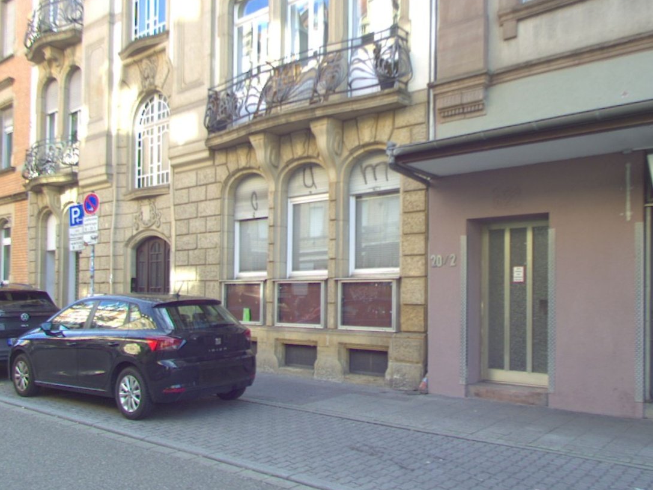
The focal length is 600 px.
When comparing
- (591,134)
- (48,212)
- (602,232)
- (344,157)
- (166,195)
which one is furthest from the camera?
(48,212)

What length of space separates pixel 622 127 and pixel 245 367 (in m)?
4.85

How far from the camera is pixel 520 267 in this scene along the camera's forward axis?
812 centimetres

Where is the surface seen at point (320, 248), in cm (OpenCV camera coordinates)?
(-11, 7, 1047)

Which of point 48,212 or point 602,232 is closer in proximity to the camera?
point 602,232

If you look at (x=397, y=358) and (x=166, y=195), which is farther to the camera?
(x=166, y=195)

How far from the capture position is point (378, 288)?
9289 millimetres

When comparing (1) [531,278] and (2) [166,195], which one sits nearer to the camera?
(1) [531,278]

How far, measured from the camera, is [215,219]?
11.7 m

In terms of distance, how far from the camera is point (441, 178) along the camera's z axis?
840 centimetres

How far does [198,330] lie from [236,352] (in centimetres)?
62

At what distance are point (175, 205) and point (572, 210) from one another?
8049 mm

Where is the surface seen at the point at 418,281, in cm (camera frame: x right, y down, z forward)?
(134, 53, 875)

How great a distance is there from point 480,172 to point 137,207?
8420 mm

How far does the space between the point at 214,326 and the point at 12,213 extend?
43.1 feet

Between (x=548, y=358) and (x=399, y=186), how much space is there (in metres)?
3.31

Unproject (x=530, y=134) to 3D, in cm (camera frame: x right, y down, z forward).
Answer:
(222, -115, 665)

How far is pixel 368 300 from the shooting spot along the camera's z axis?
9.35 metres

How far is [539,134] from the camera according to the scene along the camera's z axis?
262 inches

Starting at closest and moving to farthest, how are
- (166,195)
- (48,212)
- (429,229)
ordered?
(429,229)
(166,195)
(48,212)

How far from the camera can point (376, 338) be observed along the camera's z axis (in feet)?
29.5

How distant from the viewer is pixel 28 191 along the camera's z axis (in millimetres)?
16284

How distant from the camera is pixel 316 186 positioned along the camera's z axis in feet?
34.2
